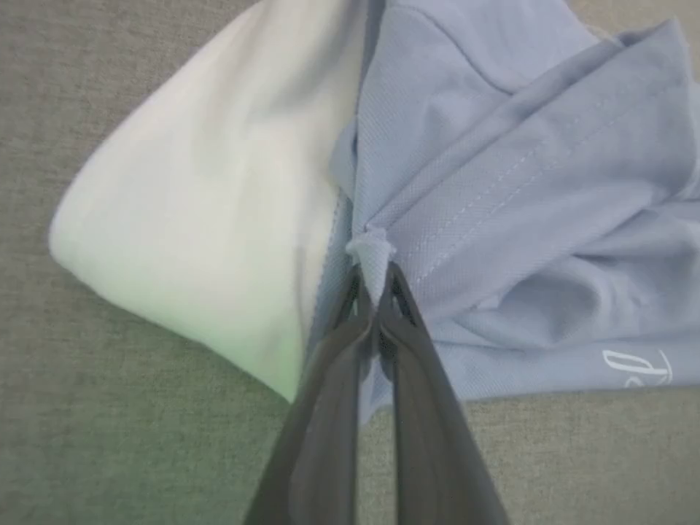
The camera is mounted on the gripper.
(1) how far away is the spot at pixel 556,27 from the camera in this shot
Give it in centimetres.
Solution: 16.5
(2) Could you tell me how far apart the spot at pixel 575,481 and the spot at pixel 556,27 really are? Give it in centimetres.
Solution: 20.7
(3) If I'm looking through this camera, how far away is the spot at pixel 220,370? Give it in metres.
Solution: 0.107
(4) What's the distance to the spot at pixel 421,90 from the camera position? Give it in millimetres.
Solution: 124
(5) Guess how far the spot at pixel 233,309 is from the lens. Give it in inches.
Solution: 4.2
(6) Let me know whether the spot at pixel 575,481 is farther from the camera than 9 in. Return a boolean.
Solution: False
